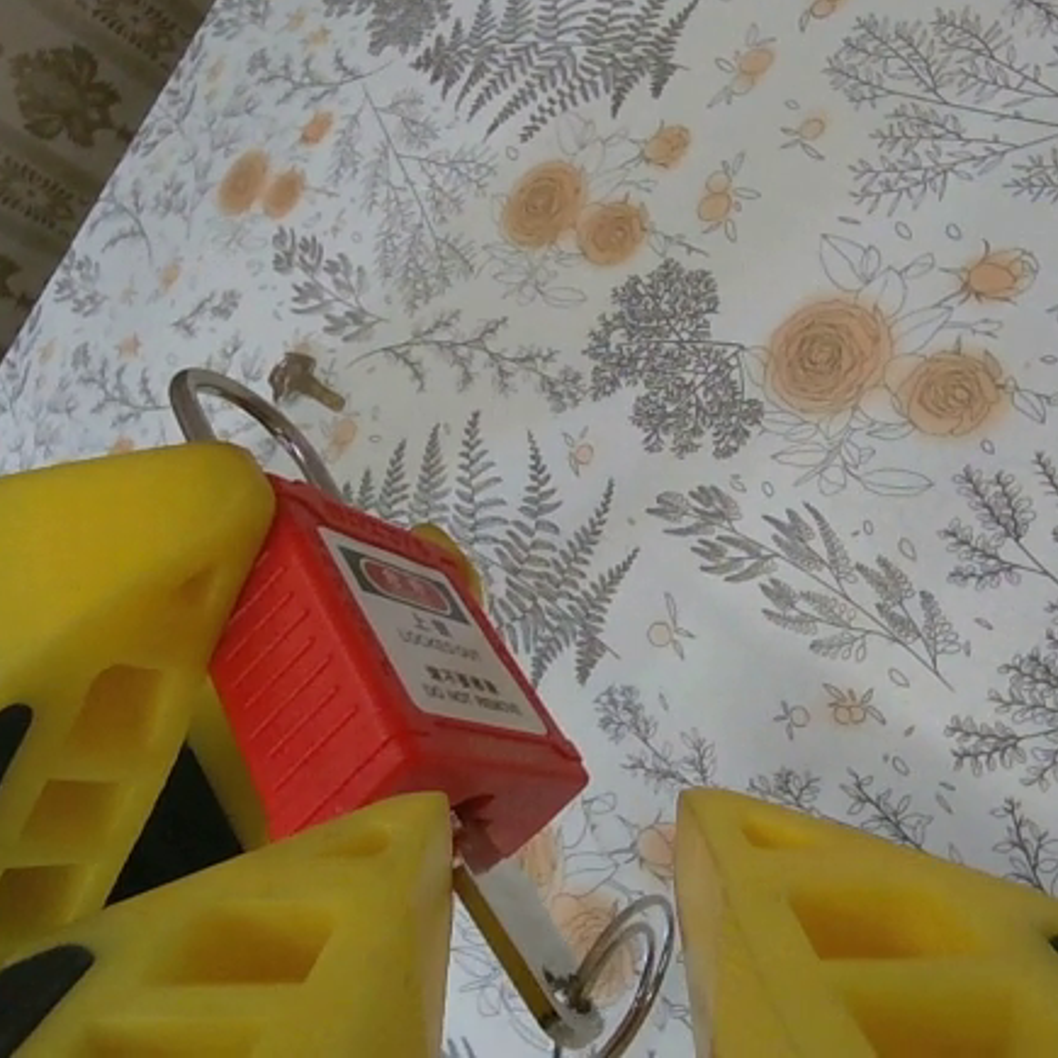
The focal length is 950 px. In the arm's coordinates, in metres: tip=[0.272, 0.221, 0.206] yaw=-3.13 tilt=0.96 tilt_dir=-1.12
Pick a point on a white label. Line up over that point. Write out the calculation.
White label: at (453, 674)
Where the gripper would land: (947, 852)
Error right in the image ≈ -0.019 m
Error up in the image ≈ 0.018 m
Image right, in the arm's axes = (cos(yaw), sin(yaw)) = (cos(-3.13), sin(-3.13)) = (-1.000, -0.012)
Image up, in the arm's axes = (-sin(yaw), cos(yaw)) = (0.012, -1.000)
Move = error right × image right + error up × image up = -0.019 × (-1.000, -0.012) + 0.018 × (0.012, -1.000) = (0.019, -0.018) m
New position = tip + move = (0.272, 0.221) + (0.019, -0.018) = (0.291, 0.203) m
Length of the move = √(0.019² + (-0.018)²) = 0.026 m
Lined up to begin with (within 0.02 m)? 0.026 ≥ 0.02, so no
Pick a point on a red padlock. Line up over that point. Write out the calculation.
Red padlock: at (370, 687)
Where the gripper would land: (947, 852)
Error right in the image ≈ -0.017 m
Error up in the image ≈ 0.014 m
Image right, in the arm's axes = (cos(yaw), sin(yaw)) = (cos(-3.13), sin(-3.13)) = (-1.000, -0.012)
Image up, in the arm's axes = (-sin(yaw), cos(yaw)) = (0.012, -1.000)
Move = error right × image right + error up × image up = -0.017 × (-1.000, -0.012) + 0.014 × (0.012, -1.000) = (0.017, -0.014) m
New position = tip + move = (0.272, 0.221) + (0.017, -0.014) = (0.289, 0.207) m
Length of the move = √(0.017² + (-0.014)²) = 0.022 m
Lined up to begin with (within 0.02 m)? 0.022 ≥ 0.02, so no
